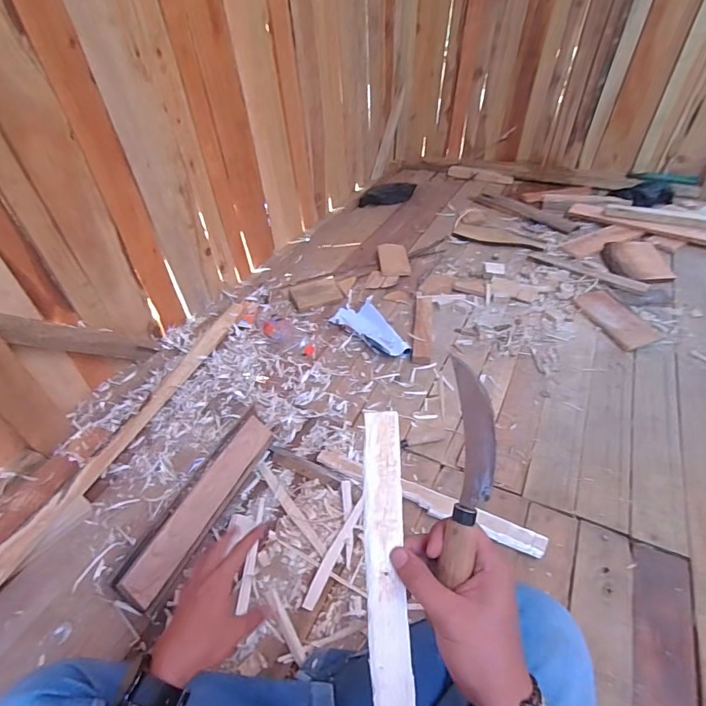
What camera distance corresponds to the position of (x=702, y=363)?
44.23 inches

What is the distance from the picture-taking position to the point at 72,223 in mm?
859

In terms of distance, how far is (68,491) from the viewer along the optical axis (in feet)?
2.507

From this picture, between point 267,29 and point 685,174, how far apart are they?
1693 millimetres

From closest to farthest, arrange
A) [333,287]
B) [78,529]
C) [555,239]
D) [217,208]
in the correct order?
[78,529]
[217,208]
[333,287]
[555,239]

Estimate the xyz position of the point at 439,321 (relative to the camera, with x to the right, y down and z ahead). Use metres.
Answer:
(0.248, -0.088, 1.254)

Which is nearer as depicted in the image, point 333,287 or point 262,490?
point 262,490

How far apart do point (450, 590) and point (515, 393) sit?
82.7 centimetres

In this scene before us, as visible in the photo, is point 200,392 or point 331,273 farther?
point 331,273

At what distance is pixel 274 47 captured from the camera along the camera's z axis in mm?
1301

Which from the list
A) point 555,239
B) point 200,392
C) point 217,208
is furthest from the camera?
point 555,239

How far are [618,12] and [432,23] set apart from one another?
721 mm

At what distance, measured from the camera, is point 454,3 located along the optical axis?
1926 millimetres

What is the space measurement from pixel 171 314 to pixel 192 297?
3.31 inches

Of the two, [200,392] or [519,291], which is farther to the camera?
[519,291]

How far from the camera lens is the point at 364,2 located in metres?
1.650

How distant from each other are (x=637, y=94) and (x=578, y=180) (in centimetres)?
33.8

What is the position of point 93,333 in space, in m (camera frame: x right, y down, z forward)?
(-0.594, -0.042, 0.944)

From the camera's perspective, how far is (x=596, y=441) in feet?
3.118

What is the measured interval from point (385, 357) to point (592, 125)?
155.0 cm

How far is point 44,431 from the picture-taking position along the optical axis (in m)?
0.858

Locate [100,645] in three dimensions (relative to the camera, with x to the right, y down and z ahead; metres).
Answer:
(-0.410, 0.477, 0.641)

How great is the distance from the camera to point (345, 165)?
1853 millimetres
